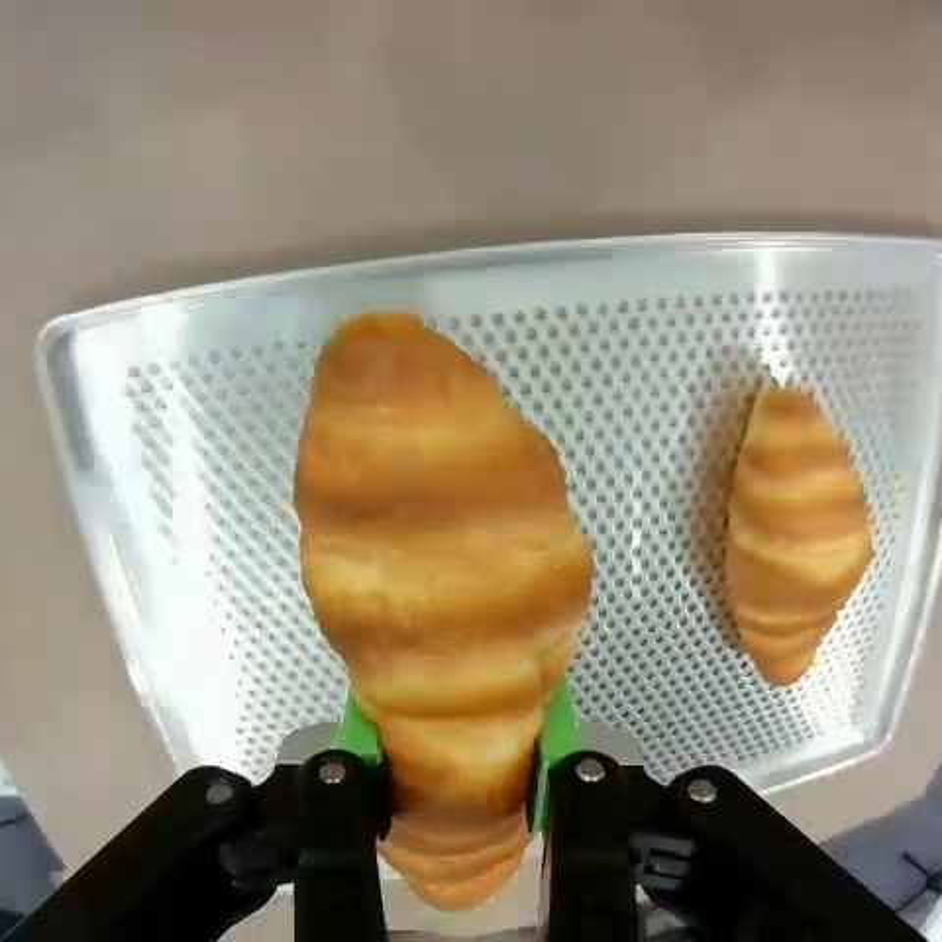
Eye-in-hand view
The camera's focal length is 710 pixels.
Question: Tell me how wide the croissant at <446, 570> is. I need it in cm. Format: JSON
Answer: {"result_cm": 4.4}

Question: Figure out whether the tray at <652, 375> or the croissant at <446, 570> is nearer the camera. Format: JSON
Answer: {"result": "croissant"}

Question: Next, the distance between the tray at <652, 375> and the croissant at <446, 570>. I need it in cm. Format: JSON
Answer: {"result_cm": 19.7}

